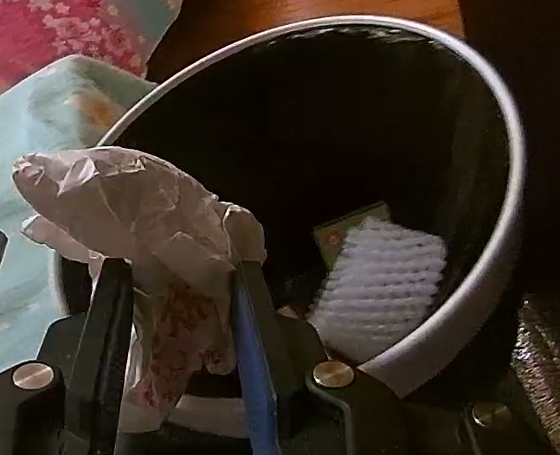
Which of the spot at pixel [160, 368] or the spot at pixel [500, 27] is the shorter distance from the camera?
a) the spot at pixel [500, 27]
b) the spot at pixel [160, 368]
b
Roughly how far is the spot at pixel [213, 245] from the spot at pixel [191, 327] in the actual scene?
20 mm
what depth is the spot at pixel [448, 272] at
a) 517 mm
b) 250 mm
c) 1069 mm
b
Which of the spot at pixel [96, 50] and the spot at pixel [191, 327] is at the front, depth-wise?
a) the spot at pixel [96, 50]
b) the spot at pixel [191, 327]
b
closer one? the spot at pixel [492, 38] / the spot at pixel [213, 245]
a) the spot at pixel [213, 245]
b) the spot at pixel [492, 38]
a
